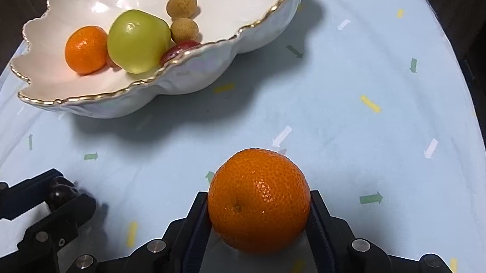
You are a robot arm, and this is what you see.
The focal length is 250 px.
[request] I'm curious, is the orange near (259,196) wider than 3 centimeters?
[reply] yes
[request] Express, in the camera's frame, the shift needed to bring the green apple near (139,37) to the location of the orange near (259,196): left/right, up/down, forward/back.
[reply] right 8.1 centimeters; down 8.8 centimeters; back 5.4 centimeters
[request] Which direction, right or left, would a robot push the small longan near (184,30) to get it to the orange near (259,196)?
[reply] right
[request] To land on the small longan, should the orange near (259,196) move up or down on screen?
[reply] up
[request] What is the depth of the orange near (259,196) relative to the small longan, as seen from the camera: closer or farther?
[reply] closer
